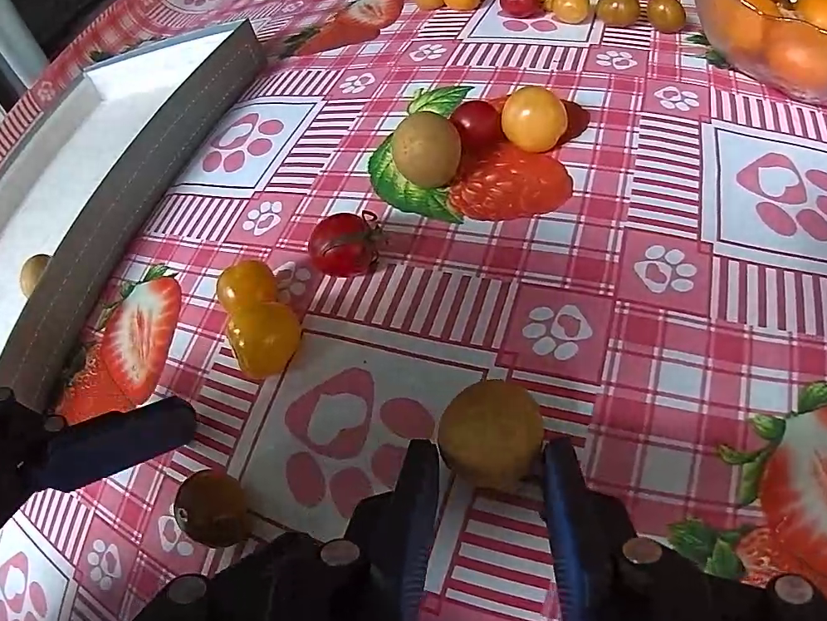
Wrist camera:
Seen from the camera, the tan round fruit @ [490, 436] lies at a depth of 11.2 cm.
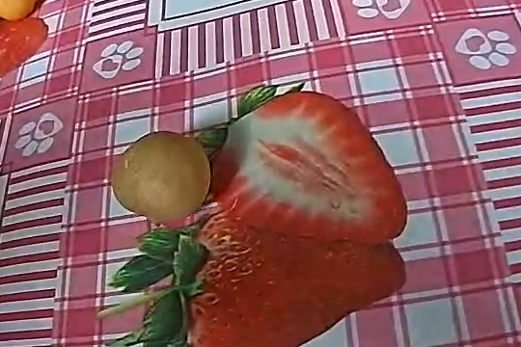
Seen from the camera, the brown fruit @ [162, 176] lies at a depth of 15.6 cm.
